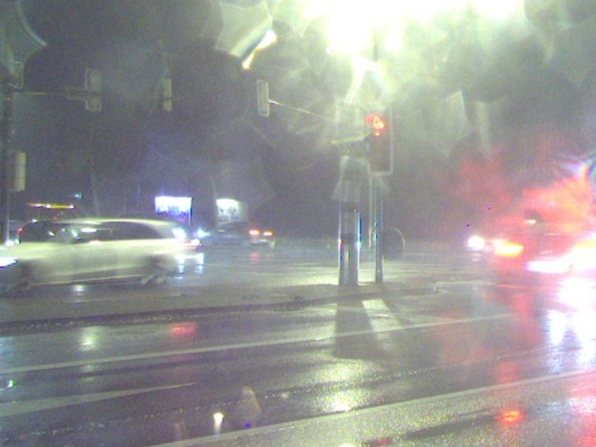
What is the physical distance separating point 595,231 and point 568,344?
1994mm

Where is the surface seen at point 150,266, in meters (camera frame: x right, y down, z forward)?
(-3.14, 0.87, 18.60)

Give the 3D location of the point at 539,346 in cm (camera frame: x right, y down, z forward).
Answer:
(257, 126, 930)

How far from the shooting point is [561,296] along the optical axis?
10.1 m

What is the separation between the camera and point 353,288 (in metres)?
15.6

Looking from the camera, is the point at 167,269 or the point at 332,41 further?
the point at 167,269

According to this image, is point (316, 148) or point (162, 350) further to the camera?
point (316, 148)

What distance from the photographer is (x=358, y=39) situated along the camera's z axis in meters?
17.3

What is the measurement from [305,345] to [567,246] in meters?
3.55

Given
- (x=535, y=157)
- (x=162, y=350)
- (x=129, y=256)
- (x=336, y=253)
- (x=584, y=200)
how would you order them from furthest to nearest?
(x=535, y=157) → (x=129, y=256) → (x=336, y=253) → (x=584, y=200) → (x=162, y=350)

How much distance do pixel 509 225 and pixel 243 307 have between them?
463 cm

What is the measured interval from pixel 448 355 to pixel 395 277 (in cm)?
830

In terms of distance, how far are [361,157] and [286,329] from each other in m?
7.10

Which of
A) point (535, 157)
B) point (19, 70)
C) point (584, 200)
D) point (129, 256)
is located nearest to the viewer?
point (584, 200)

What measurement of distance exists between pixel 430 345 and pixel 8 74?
20.5 m

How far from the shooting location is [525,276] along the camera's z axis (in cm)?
1083

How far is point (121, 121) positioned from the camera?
62.3m

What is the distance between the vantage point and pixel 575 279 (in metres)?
9.76

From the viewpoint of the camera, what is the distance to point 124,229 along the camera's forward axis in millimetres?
18493

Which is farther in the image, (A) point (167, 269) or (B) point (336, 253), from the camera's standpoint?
(A) point (167, 269)

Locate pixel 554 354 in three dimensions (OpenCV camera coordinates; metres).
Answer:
(2.56, 1.26, 8.72)

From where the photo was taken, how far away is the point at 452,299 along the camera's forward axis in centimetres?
1396

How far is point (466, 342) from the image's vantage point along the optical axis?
9525mm
